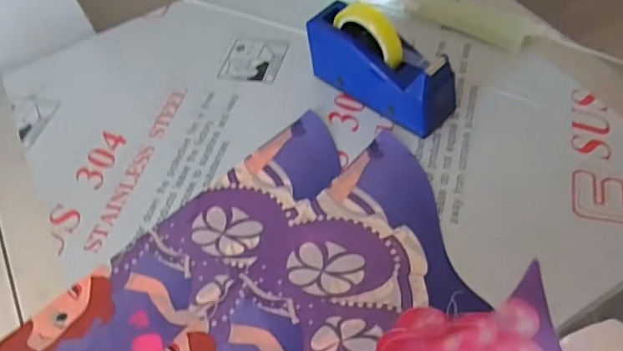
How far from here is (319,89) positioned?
2.642ft

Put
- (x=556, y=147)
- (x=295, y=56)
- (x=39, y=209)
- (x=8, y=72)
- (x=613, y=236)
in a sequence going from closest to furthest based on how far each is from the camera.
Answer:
(x=613, y=236) < (x=556, y=147) < (x=39, y=209) < (x=295, y=56) < (x=8, y=72)

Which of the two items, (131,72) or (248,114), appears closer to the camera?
(248,114)

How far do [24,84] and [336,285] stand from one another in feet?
2.053

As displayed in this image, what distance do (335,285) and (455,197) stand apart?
179mm

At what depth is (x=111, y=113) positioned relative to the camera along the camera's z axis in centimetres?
84.6

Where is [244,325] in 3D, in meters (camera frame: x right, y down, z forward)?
(-0.071, 0.160, 0.595)

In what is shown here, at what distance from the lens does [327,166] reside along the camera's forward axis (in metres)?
0.714

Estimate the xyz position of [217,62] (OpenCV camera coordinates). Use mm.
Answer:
(-143, -173, 878)

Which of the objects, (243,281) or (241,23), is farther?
(241,23)

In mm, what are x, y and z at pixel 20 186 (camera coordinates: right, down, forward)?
(-389, 16, 783)

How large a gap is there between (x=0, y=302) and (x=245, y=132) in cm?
35.4

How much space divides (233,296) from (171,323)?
0.231ft

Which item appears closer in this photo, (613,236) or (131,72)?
(613,236)

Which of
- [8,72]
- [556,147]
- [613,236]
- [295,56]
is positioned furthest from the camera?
[8,72]

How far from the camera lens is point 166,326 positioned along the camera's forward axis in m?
0.612

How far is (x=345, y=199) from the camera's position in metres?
0.679

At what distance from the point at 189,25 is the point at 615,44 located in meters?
1.037

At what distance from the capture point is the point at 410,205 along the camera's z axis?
0.657m

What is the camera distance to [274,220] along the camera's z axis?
674mm

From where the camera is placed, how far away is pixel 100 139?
0.818 m

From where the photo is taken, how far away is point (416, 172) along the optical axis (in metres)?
0.686

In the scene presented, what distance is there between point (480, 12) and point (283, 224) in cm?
47.3
